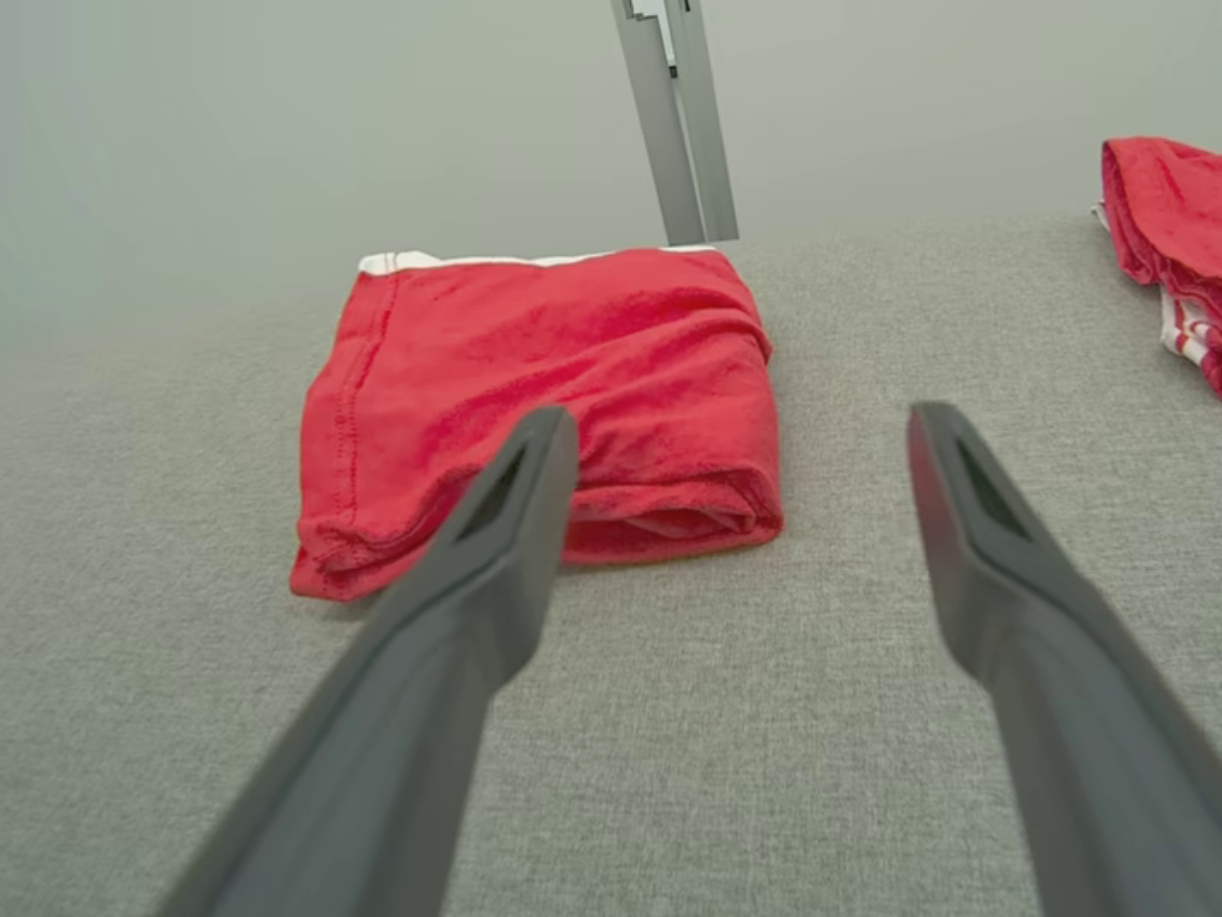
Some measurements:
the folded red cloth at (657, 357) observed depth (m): 0.299
